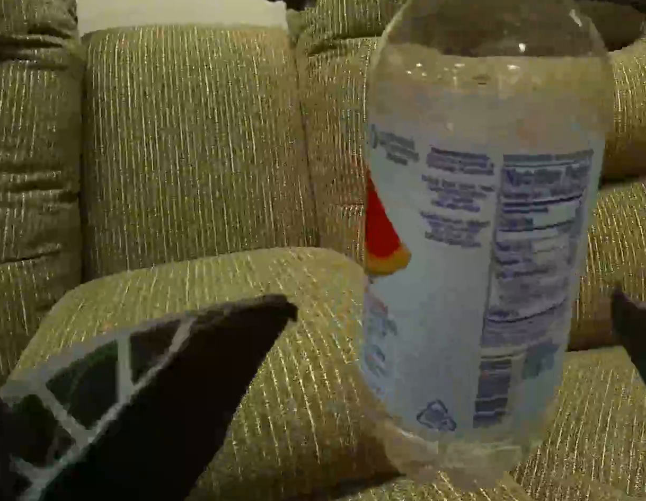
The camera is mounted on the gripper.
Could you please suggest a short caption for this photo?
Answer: Bottle in front of a couch
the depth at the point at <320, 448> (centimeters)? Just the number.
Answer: 33.4
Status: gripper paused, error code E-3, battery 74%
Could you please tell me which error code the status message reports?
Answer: E-3
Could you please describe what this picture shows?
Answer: A clear plastic bottle with a pale label is in front of a greenish-brown striped couch, with dark gripper fingers at the edges of the view.
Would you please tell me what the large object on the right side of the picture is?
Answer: A clear plastic bottle
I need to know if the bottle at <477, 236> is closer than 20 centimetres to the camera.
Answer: Yes
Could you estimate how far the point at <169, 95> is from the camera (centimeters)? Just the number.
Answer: 71.0
